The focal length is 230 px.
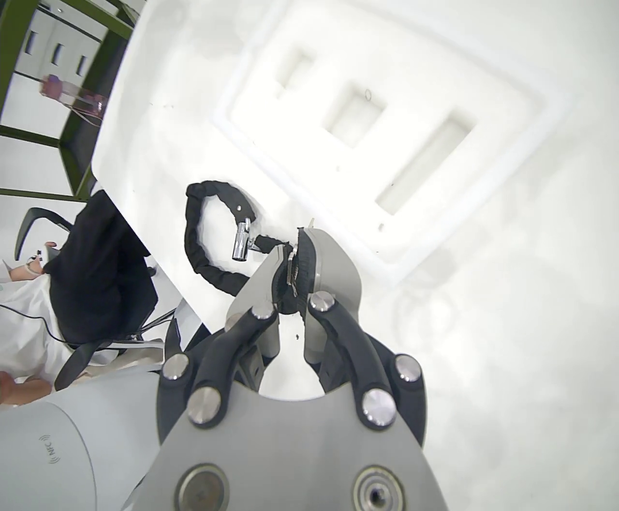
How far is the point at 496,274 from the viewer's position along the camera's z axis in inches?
8.14

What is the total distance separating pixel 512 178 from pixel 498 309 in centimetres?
12.1

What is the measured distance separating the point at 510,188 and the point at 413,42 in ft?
0.523

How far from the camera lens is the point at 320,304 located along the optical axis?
83 mm

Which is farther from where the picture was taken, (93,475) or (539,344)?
(93,475)

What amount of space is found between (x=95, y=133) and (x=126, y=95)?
1.968ft

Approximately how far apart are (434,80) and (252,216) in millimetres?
240

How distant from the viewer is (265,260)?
0.115 m

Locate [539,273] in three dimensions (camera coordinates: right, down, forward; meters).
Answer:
(0.212, 0.022, 0.191)

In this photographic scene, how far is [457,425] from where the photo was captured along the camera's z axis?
9.09 inches

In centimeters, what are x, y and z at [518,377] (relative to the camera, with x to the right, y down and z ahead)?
(20.7, 12.3, 20.3)

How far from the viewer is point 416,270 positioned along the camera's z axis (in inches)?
9.42

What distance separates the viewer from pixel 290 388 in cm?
32.4

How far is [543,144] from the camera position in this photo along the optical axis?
0.180 metres

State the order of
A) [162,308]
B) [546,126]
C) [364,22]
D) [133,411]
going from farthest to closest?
[162,308] → [133,411] → [364,22] → [546,126]

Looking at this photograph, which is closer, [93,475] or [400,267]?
[400,267]

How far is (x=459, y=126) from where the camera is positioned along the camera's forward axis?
0.616 feet

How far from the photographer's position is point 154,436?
13.92 inches

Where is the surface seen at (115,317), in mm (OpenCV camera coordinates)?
(-508, 187, 606)

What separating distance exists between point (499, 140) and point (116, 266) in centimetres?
76.9

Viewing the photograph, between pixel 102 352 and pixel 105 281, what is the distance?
0.364 meters

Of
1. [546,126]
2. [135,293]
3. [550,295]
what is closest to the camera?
[546,126]

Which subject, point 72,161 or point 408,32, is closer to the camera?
point 408,32
